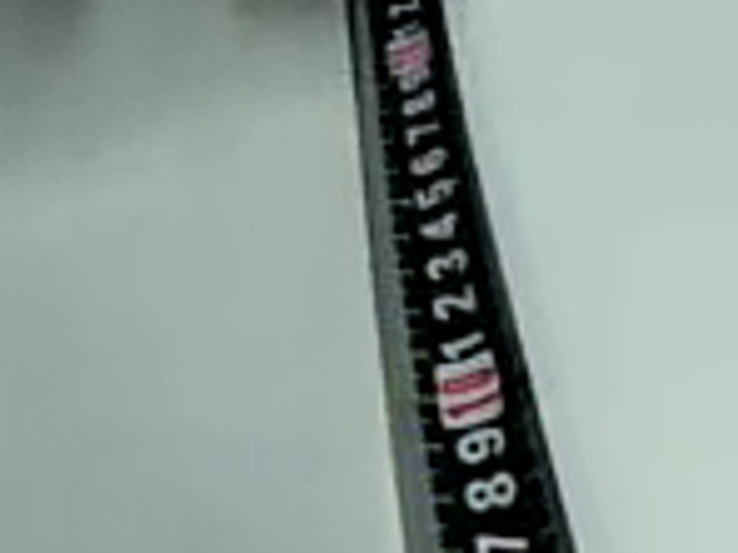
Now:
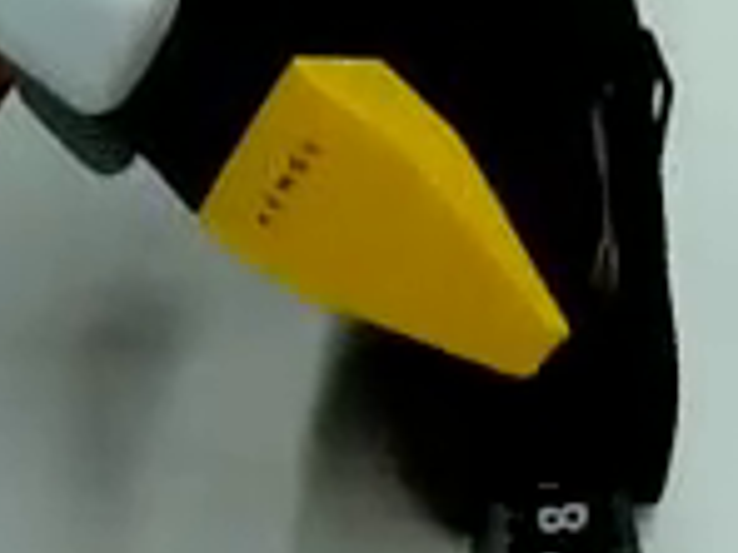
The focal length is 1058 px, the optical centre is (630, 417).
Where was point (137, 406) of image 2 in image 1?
out of view
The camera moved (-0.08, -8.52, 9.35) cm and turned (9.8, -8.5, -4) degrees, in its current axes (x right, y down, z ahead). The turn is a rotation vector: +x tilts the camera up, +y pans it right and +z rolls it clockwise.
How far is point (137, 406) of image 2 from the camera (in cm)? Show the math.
Match in image 1: out of view, so can't triangulate
Depth ≈ 20.1 cm
